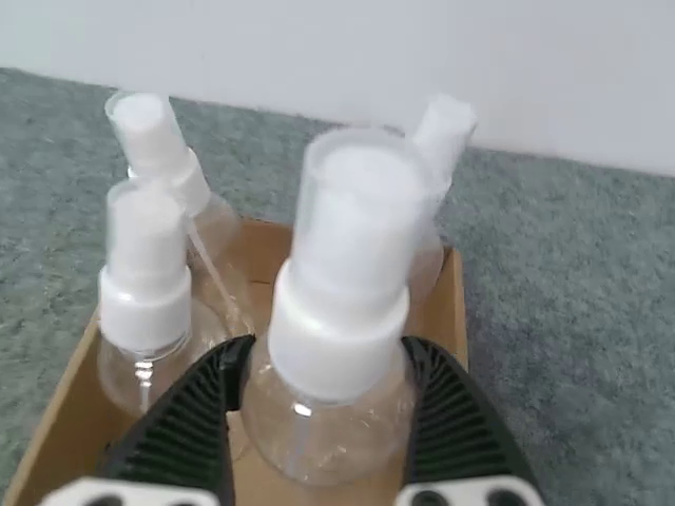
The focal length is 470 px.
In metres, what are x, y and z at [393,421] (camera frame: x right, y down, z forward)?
(0.011, 0.040, 0.113)

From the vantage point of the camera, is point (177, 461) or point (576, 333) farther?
point (576, 333)

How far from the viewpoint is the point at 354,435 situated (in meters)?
0.110

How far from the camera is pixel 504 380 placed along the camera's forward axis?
11.16 inches

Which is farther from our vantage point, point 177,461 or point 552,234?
point 552,234

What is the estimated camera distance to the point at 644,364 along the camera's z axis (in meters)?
0.291

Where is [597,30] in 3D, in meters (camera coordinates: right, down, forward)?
(0.178, -0.159, 0.339)

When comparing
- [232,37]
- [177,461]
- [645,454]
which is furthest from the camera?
[232,37]

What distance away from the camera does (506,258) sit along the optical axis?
0.333 meters

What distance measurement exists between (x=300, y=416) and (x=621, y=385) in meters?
0.250

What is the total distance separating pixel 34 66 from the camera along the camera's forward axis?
0.414 m

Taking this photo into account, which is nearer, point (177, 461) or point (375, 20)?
point (177, 461)

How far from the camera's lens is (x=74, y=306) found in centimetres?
26.0

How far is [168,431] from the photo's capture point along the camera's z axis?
0.292 feet

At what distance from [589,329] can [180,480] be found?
11.29 inches

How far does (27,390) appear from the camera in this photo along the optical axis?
0.233 m

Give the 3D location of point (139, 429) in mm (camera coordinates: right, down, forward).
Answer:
(-38, 33, 89)

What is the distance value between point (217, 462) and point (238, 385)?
29 mm

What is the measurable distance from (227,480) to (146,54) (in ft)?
1.297

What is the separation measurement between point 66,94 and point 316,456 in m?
0.366

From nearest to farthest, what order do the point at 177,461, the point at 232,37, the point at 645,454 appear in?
the point at 177,461, the point at 645,454, the point at 232,37

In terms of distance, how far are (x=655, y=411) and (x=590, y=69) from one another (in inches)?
9.72

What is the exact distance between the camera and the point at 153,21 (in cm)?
36.8
